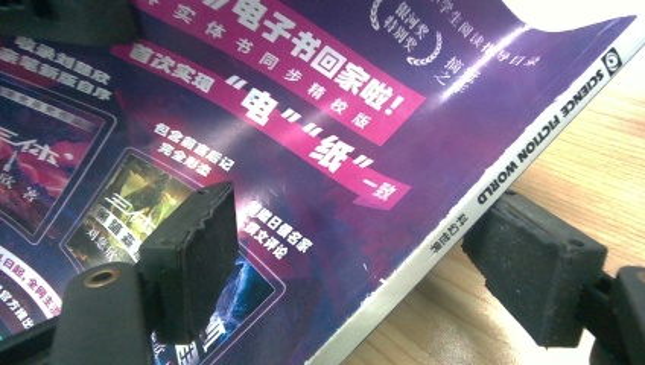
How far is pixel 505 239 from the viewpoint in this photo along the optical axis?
0.072m

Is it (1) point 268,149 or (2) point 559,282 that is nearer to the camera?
(2) point 559,282

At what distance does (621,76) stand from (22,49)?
24.4 centimetres

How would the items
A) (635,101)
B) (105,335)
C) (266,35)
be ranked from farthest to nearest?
(635,101) > (266,35) > (105,335)

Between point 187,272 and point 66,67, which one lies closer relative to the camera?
point 187,272

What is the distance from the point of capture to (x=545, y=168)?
0.140 meters

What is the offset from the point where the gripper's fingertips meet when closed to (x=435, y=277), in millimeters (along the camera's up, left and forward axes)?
(-30, -35, 13)

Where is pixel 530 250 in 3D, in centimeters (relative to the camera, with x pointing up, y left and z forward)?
(-1.4, -4.2, 6.6)

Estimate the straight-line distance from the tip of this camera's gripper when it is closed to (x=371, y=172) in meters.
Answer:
0.020

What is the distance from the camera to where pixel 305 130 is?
104 mm

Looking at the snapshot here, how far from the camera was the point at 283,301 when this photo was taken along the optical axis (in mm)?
89

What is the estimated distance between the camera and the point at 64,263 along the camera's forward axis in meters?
0.102

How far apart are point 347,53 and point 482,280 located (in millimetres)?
93

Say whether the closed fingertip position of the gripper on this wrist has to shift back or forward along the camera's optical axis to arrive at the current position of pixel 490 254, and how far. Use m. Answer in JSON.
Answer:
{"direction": "back", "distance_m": 0.035}

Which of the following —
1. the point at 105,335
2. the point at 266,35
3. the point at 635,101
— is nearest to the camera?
the point at 105,335

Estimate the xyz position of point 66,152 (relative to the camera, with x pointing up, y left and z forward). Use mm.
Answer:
(10, 89, 115)

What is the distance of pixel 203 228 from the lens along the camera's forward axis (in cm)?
6.8

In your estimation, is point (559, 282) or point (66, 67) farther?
point (66, 67)

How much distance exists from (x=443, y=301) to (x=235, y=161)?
0.089 metres

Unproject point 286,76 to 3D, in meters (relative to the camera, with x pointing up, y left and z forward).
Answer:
(0.032, 0.011, 0.099)

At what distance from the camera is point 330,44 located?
0.097 meters

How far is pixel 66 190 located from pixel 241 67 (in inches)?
2.73

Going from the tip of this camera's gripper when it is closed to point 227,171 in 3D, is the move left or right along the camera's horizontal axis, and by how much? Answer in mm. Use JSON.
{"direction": "left", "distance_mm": 38}

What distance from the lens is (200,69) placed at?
103mm

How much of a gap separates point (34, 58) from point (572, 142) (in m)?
0.207

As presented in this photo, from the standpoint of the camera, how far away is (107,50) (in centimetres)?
10.4

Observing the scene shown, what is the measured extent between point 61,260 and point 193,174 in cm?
4.9
